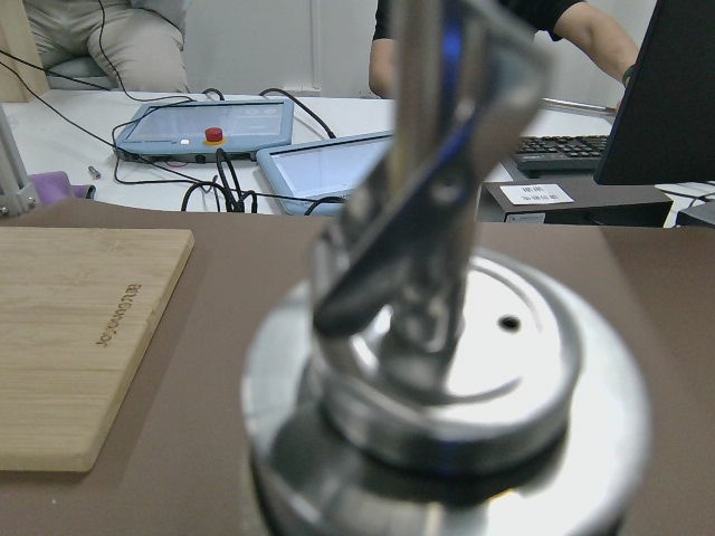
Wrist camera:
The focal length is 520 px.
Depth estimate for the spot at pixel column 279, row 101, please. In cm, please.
103.4cm

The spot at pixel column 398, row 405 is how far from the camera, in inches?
4.0in

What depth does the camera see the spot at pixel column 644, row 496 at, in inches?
11.5in

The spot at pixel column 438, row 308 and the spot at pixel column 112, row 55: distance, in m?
1.436m

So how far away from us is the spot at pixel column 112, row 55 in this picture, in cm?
128.4cm

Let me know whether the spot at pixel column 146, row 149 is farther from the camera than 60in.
no

